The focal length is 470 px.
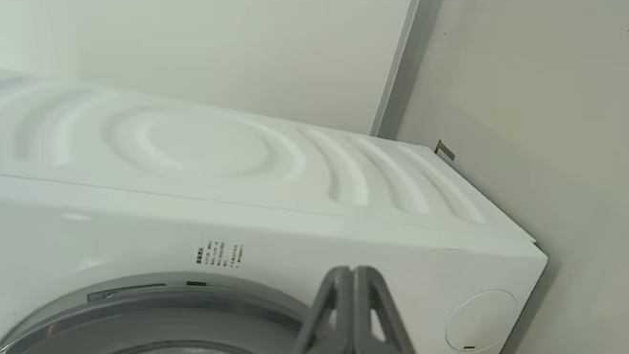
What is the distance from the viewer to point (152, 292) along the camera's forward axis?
0.456m

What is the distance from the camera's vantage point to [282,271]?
1.639ft

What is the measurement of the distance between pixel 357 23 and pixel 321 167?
1.595 ft

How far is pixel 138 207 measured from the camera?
0.458 meters

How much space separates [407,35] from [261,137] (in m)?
0.508

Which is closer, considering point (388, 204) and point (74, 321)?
point (74, 321)

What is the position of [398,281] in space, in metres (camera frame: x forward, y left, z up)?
(0.521, -0.093, -0.118)

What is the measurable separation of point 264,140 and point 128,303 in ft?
1.123

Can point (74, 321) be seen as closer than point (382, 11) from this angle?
Yes

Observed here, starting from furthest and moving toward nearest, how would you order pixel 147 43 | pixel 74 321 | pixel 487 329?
pixel 147 43, pixel 487 329, pixel 74 321

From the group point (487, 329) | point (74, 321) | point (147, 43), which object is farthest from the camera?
point (147, 43)

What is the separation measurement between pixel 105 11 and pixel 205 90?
0.756 ft

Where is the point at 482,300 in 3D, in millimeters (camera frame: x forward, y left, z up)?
(556, -204, -151)

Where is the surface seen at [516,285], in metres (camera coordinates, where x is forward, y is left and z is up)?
(0.557, -0.245, -0.132)

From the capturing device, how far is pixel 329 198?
595 mm

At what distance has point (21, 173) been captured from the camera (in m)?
0.449

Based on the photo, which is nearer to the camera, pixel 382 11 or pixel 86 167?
pixel 86 167

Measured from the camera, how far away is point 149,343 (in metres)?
0.475

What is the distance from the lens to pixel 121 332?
1.490 ft

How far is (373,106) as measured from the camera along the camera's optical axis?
44.47 inches

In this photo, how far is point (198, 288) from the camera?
1.547ft

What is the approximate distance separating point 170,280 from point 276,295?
4.37 inches

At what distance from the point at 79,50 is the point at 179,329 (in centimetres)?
69.5
